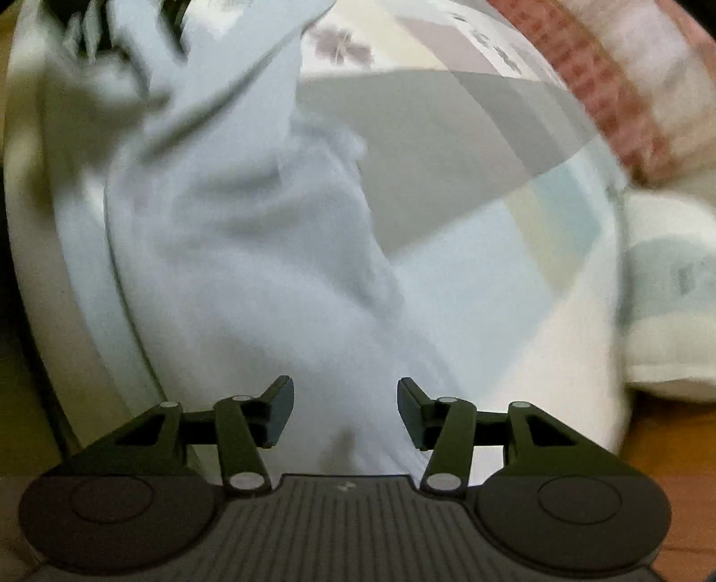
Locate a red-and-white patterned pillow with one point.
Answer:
[617, 90]

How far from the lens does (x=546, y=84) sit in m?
0.55

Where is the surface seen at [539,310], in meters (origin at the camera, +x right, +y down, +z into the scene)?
(0.211, 0.002, 0.324)

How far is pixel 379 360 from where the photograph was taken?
9.45 inches

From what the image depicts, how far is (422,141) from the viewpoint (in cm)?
31.5

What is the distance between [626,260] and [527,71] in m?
0.46

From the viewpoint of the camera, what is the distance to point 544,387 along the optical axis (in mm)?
304

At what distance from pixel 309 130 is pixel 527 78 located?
0.58 meters

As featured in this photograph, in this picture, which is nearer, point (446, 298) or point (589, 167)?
point (446, 298)

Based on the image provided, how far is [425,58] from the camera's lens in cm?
38.1

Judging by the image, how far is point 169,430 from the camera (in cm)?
7.2

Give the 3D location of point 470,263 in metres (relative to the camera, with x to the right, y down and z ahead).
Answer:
(0.115, -0.041, 0.294)

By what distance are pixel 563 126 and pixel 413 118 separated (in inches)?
17.30

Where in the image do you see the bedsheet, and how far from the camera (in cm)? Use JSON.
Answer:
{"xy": [447, 148], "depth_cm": 32.5}

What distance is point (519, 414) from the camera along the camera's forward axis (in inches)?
3.27

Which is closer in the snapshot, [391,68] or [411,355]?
[411,355]

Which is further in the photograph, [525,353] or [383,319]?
[525,353]

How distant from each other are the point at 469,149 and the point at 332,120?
0.17 meters

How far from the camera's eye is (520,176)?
37.2 centimetres
